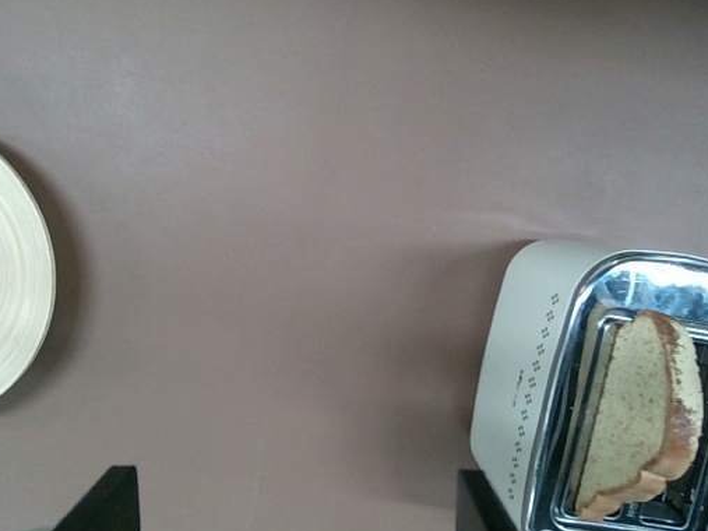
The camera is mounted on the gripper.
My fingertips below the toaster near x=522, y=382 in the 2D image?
yes
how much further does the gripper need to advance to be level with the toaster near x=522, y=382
268 mm
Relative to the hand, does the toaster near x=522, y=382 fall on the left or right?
right
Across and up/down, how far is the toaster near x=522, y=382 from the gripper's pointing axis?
right by 163 mm, down by 51 mm
